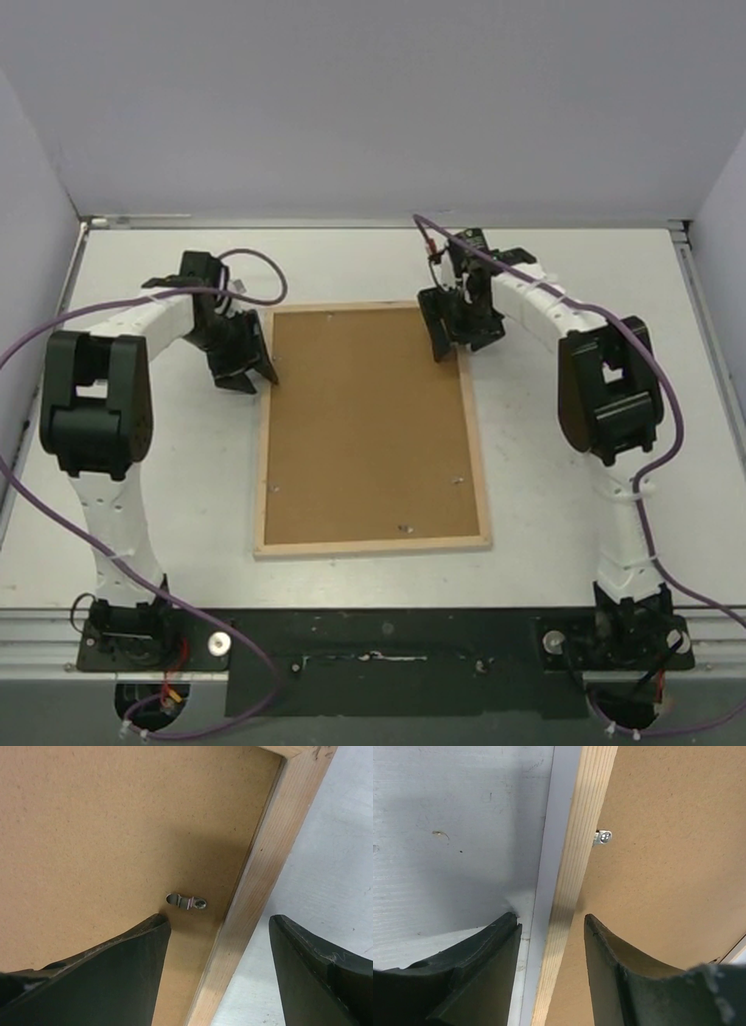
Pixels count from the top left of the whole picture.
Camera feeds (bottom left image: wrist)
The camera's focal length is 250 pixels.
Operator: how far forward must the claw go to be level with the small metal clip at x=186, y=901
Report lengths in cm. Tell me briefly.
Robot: Estimated 0.5 cm.
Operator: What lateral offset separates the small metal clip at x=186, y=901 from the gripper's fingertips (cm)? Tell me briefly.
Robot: 1.8 cm to the left, approximately.
